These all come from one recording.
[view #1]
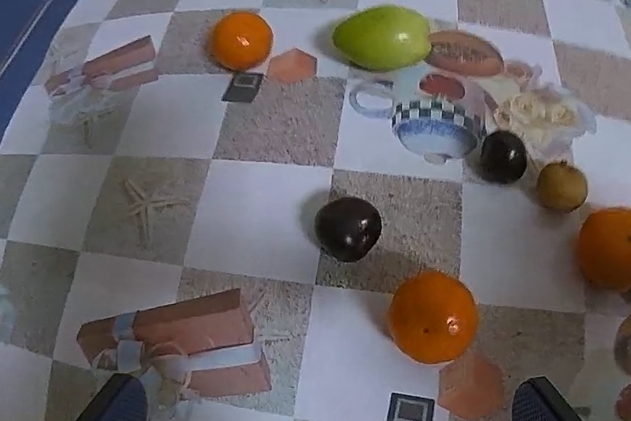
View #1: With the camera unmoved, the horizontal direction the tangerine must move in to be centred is left.
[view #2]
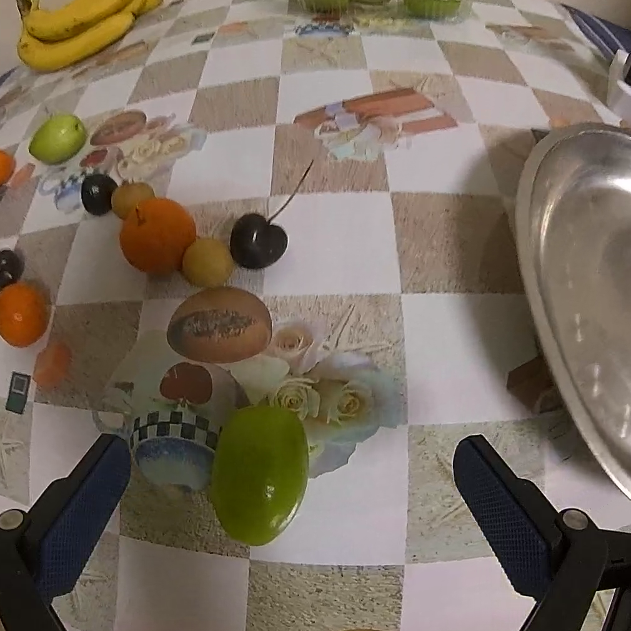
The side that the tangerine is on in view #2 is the left.
